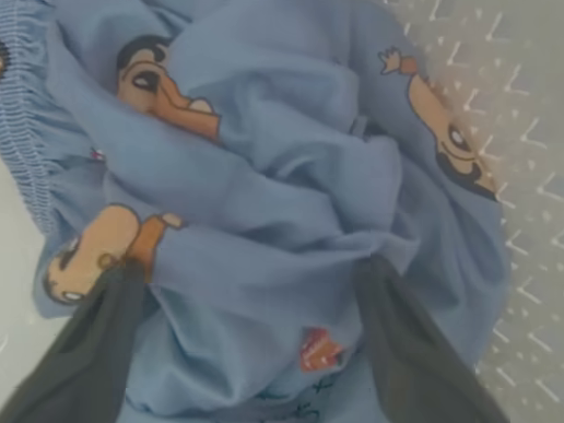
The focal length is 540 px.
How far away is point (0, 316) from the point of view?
0.595 ft

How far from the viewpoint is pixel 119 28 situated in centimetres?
11.5

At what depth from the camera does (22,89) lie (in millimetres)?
119

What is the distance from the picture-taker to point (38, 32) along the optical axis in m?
0.116

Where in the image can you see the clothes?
[245, 153]
